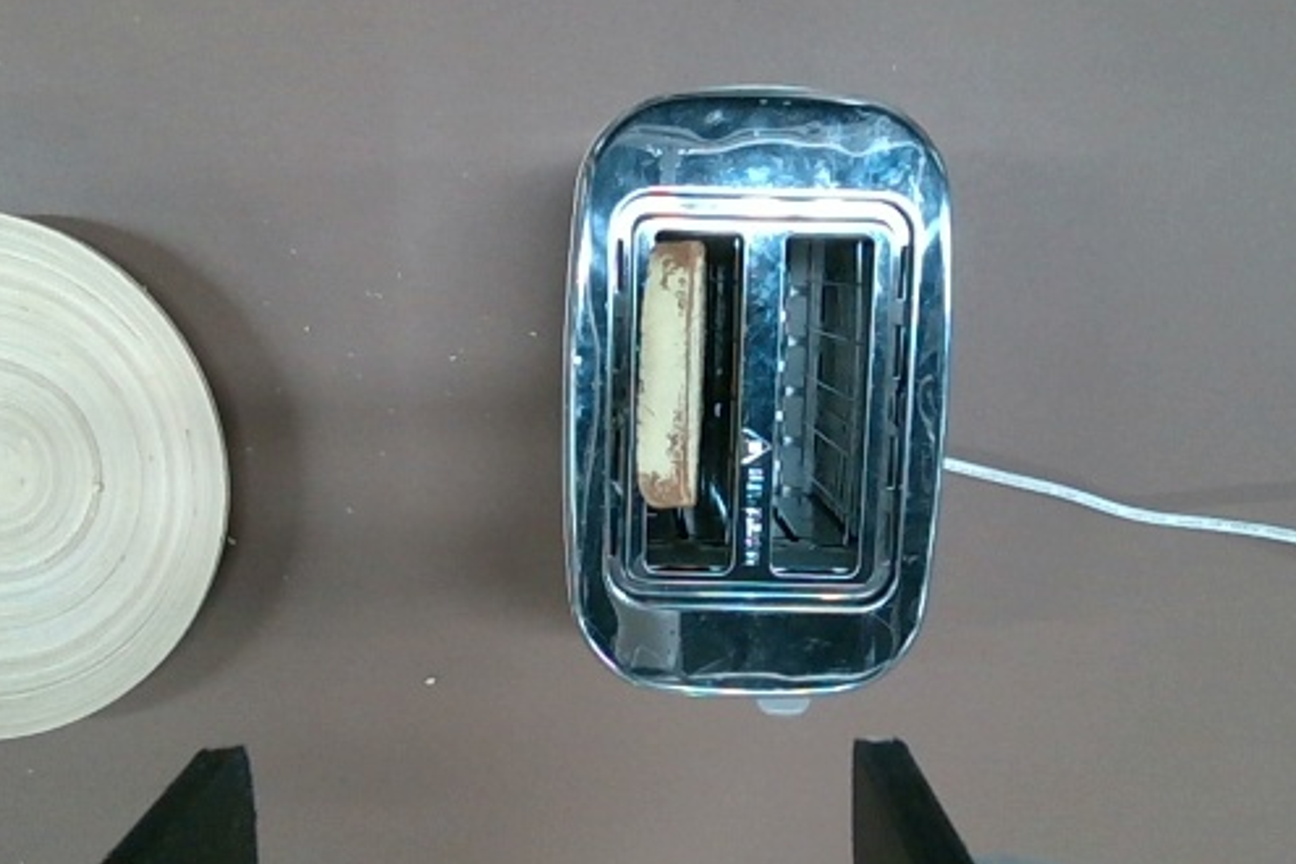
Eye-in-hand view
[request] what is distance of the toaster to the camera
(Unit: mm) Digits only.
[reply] 402
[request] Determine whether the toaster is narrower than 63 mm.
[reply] no
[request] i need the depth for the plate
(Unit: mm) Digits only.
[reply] 574
